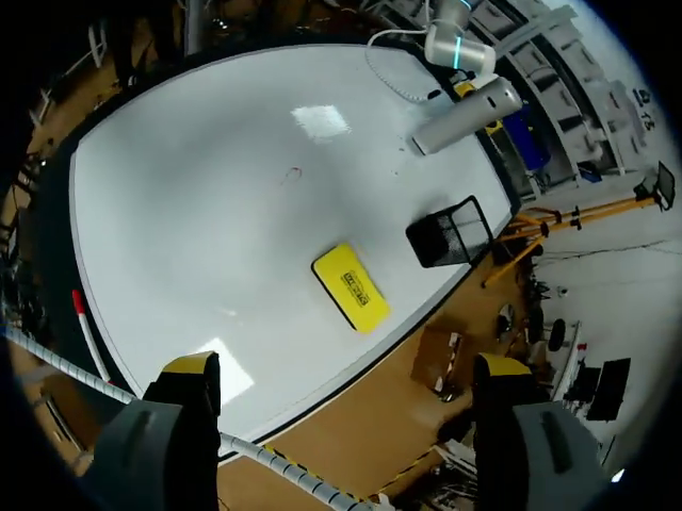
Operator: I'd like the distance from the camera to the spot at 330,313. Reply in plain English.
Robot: The range from the camera to the spot at 330,313 is 0.28 m.
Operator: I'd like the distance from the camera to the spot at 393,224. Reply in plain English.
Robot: The range from the camera to the spot at 393,224 is 0.33 m.
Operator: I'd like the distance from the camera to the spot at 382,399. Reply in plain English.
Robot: The range from the camera to the spot at 382,399 is 1.12 m.
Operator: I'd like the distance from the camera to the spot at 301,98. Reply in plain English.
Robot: The range from the camera to the spot at 301,98 is 0.30 m.
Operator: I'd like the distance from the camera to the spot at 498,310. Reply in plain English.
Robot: The range from the camera to the spot at 498,310 is 1.63 m.
